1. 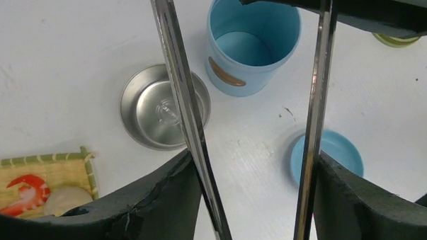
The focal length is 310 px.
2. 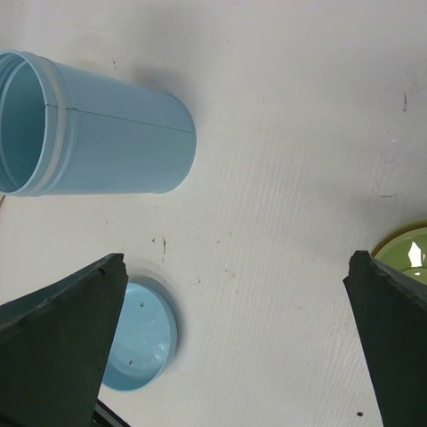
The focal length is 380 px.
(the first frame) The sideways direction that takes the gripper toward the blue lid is right.
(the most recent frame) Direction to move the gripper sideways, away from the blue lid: right.
